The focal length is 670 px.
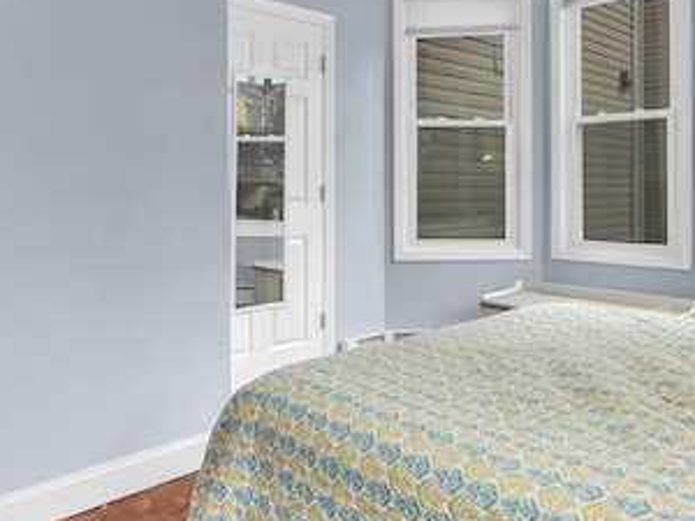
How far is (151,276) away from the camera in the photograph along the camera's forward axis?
2.68m

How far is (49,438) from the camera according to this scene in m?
2.49

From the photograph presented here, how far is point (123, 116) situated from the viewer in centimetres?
253

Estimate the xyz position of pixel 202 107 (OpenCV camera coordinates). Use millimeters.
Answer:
(-567, -626, 2734)

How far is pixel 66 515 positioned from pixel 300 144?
197cm

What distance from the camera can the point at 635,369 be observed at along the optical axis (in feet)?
5.42

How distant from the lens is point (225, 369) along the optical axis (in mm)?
2972

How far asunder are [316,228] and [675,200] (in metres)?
1.96

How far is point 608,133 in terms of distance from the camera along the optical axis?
3.65m

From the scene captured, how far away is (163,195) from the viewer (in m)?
2.67

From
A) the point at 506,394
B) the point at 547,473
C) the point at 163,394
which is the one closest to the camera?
the point at 547,473

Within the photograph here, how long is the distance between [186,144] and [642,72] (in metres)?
2.47

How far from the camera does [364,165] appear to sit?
3.89 m

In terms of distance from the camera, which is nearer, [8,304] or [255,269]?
[8,304]

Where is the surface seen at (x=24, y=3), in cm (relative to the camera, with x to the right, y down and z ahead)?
(-104, -85, 227)

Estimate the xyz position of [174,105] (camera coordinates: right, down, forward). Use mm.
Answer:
(-656, -615, 2659)

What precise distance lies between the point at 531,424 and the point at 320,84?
2.74m

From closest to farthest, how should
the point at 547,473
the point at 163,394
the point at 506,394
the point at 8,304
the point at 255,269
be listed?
the point at 547,473 < the point at 506,394 < the point at 8,304 < the point at 163,394 < the point at 255,269

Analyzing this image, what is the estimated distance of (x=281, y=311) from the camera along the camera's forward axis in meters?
3.68

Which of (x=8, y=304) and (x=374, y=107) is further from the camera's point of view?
(x=374, y=107)

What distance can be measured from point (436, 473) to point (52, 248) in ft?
5.64

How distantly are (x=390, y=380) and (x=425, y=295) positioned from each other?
2503 mm

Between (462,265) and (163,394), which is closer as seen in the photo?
(163,394)
